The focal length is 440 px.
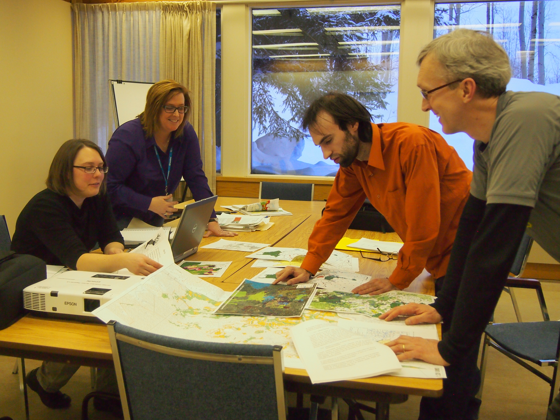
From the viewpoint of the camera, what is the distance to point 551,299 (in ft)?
11.8

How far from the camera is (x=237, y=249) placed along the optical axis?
209 cm

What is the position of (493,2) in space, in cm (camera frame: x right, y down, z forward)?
(218, -212, 449)

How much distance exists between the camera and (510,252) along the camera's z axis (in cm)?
80

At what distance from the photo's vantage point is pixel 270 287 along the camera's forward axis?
4.76ft

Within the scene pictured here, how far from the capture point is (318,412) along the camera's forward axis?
4.10ft

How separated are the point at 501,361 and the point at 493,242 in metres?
2.14

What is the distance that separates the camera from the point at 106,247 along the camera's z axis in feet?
6.22

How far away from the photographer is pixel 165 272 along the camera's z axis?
4.35 feet

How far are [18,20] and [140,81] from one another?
4.02ft

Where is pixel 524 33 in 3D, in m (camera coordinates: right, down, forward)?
(2.48, -1.79, 4.46)

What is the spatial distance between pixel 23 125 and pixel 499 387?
4581 millimetres

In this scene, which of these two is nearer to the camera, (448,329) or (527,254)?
(448,329)

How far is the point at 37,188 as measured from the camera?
4.60m

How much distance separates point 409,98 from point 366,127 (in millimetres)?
3303

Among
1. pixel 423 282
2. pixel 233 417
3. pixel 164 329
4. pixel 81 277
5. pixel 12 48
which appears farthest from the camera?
pixel 12 48

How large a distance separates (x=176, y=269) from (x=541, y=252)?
12.6 ft

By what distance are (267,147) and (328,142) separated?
354 cm

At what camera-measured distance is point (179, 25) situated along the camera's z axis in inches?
187

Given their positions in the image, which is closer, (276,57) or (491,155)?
(491,155)

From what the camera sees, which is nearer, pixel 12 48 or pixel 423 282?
pixel 423 282

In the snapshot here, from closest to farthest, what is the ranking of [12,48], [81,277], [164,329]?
[164,329], [81,277], [12,48]

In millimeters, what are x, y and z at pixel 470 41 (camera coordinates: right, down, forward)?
(403, -357, 932)
